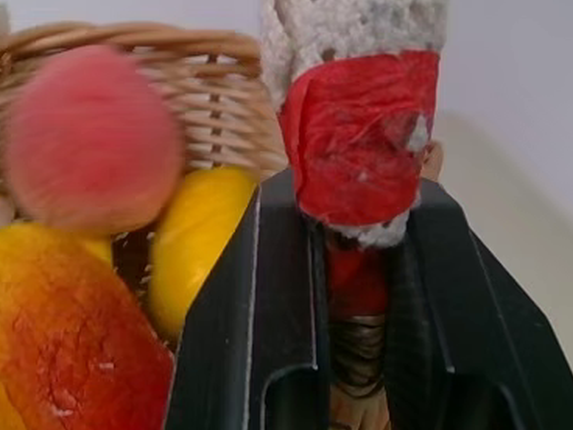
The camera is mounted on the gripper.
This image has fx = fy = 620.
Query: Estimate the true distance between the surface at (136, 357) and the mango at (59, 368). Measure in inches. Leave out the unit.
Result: 0.7
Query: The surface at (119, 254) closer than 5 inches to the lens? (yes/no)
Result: no
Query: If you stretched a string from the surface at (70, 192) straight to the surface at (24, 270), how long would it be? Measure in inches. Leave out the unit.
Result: 1.7
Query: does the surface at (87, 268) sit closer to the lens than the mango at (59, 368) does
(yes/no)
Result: no
